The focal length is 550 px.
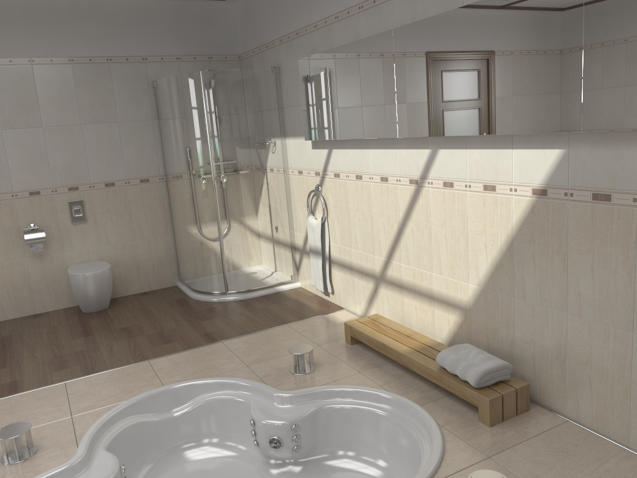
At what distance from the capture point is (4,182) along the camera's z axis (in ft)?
14.9

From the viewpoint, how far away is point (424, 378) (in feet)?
9.96

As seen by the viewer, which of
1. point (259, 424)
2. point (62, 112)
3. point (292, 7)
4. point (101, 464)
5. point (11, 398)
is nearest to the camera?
point (101, 464)

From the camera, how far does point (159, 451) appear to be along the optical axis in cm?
309

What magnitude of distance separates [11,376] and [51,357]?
298mm

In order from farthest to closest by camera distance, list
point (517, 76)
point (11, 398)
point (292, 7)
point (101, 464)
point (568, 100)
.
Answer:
point (292, 7) > point (11, 398) > point (101, 464) > point (517, 76) > point (568, 100)

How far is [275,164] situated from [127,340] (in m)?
1.85

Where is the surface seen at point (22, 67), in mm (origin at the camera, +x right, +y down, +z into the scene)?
(-2405, -1394, 4486)

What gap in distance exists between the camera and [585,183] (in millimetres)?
2268

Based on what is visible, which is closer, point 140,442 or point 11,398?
point 140,442

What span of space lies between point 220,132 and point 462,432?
9.86 feet

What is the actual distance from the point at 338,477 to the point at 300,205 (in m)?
2.38

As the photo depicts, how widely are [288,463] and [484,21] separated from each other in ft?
7.88

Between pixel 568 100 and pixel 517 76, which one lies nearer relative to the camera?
pixel 568 100

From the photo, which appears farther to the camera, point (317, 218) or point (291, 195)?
point (291, 195)

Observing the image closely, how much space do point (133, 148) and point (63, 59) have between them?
90cm

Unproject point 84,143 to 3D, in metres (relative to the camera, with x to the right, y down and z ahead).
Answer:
(-2.03, -0.83, 4.78)

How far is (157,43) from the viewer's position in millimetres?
4947

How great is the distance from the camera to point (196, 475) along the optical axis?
3.00 meters

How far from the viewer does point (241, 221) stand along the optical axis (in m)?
4.64

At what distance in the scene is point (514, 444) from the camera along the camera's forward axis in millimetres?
2373

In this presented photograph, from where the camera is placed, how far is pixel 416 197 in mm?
3270

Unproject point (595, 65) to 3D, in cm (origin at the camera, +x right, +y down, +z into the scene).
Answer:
(103, -65, 206)
